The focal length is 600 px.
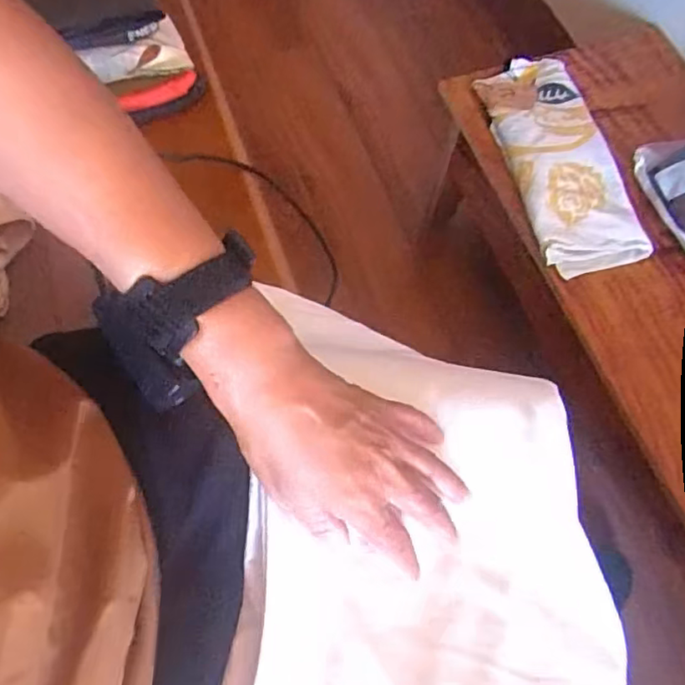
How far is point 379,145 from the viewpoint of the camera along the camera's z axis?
1.298m

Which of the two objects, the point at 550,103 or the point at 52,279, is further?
the point at 550,103

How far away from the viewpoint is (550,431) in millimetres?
432

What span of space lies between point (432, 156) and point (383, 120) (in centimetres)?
37.7

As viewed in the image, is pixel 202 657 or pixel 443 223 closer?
pixel 202 657

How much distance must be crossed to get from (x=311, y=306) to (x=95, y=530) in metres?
0.302

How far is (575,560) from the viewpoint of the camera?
399 millimetres

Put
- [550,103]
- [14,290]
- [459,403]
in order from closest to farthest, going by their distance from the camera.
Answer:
[459,403], [14,290], [550,103]

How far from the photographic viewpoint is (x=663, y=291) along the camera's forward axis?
82.4cm

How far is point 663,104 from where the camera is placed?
1.040 m

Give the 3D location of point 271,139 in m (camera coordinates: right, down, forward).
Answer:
(-0.136, -0.391, 1.153)

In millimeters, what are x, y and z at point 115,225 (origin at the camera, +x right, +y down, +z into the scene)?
(-105, -54, 278)

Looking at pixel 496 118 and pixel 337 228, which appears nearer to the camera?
pixel 496 118

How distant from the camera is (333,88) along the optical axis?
141.6cm

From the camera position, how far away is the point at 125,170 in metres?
0.277

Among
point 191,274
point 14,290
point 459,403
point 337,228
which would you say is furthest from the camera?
point 337,228

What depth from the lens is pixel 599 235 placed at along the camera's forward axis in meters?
0.834

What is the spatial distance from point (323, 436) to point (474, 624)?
0.160 meters

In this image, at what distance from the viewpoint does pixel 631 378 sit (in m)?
0.771

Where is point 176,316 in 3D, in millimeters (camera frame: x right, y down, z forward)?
(-78, -12, 283)

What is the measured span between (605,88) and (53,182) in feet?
3.462

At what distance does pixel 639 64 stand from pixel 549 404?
0.881m

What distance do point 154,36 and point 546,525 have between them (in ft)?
1.742
